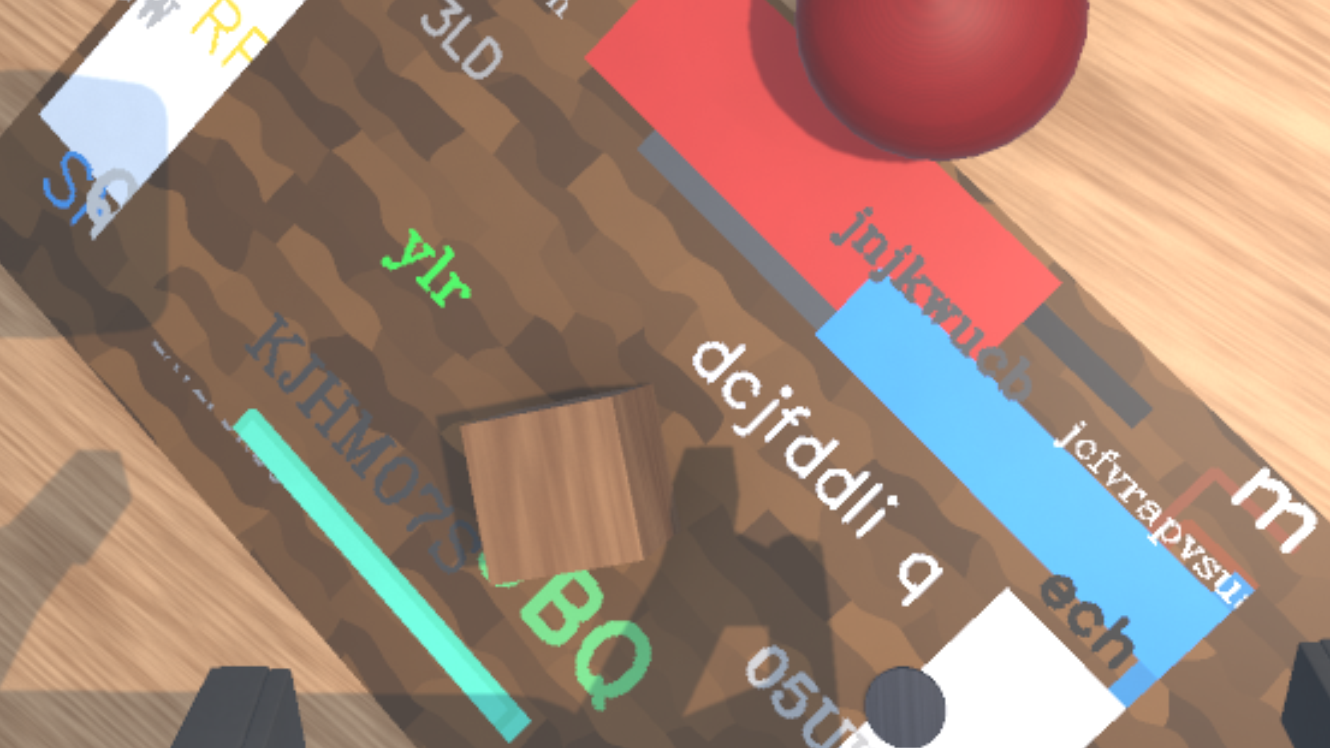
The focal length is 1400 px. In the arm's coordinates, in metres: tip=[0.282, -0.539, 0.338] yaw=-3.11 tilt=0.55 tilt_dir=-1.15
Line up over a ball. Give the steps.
Ball: at (941, 15)
Going straight down, the gripper lands at: (936, 415)
Error right in the picture ~ 0.008 m
Error up in the picture ~ 0.098 m
Picture right, in the arm's axes = (cos(yaw), sin(yaw)) = (cos(-3.11), sin(-3.11)) = (-1.000, -0.032)
Picture up, in the arm's axes = (-sin(yaw), cos(yaw)) = (0.032, -1.000)
Move = error right * picture right + error up * picture up = 0.008 * (-1.000, -0.032) + 0.098 * (0.032, -1.000) = (-0.005, -0.098) m
New position = tip + move = (0.282, -0.539) + (-0.005, -0.098) = (0.277, -0.637) m
Length of the move = sqrt((-0.005)**2 + (-0.098)**2) = 0.098 m
Already lined up (within 0.02 m)? 0.098 >= 0.02, so no
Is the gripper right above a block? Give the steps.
Block: at (571, 484)
Going straight down, the gripper lands at: (936, 415)
Error right in the picture ~ -0.092 m
Error up in the picture ~ -0.013 m
Picture right, in the arm's axes = (cos(yaw), sin(yaw)) = (cos(-3.11), sin(-3.11)) = (-1.000, -0.032)
Picture up, in the arm's axes = (-sin(yaw), cos(yaw)) = (0.032, -1.000)
Move = error right * picture right + error up * picture up = -0.092 * (-1.000, -0.032) + (-0.013) * (0.032, -1.000) = (0.092, 0.016) m
New position = tip + move = (0.282, -0.539) + (0.092, 0.016) = (0.374, -0.523) m
Length of the move = sqrt(0.092**2 + 0.016**2) = 0.093 m
Lined up (within 0.02 m)? 0.093 >= 0.02, so no
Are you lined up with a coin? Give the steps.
Coin: at (905, 708)
Going straight down, the gripper lands at: (936, 415)
Error right in the picture ~ -0.011 m
Error up in the picture ~ -0.080 m
Picture right, in the arm's axes = (cos(yaw), sin(yaw)) = (cos(-3.11), sin(-3.11)) = (-1.000, -0.032)
Picture up, in the arm's axes = (-sin(yaw), cos(yaw)) = (0.032, -1.000)
Move = error right * picture right + error up * picture up = -0.011 * (-1.000, -0.032) + (-0.080) * (0.032, -1.000) = (0.008, 0.080) m
New position = tip + move = (0.282, -0.539) + (0.008, 0.080) = (0.290, -0.459) m
Length of the move = sqrt(0.008**2 + 0.080**2) = 0.080 m
Lined up (within 0.02 m)? 0.080 >= 0.02, so no
